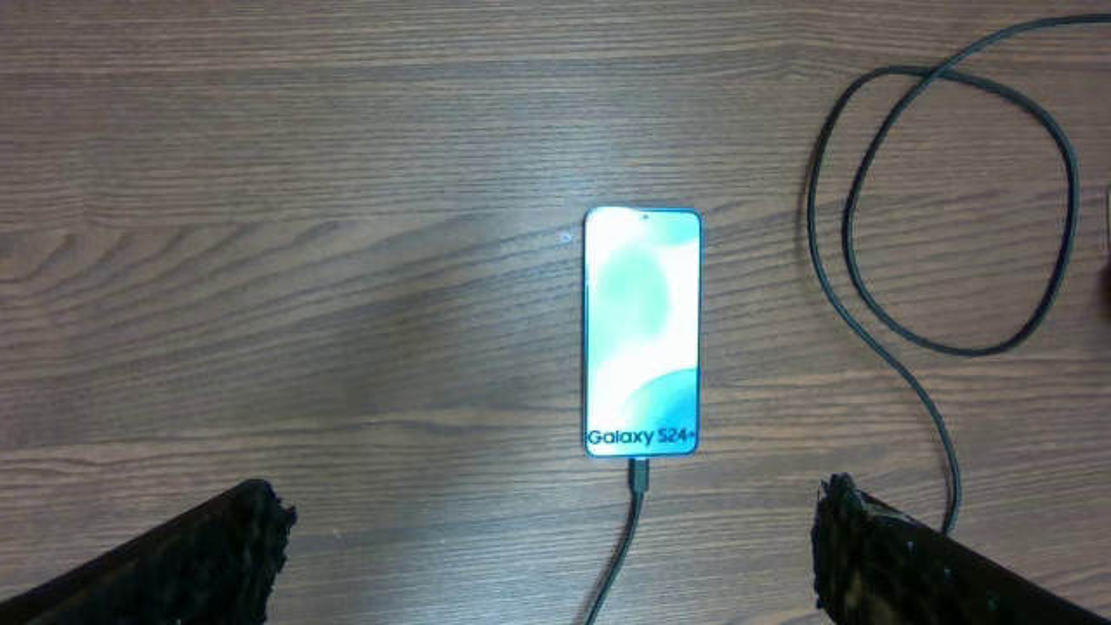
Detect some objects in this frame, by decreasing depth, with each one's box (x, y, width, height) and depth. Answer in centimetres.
- black cable: [585, 458, 64, 167], 36.5 cm
- smartphone: [583, 207, 120, 250], 35.6 cm

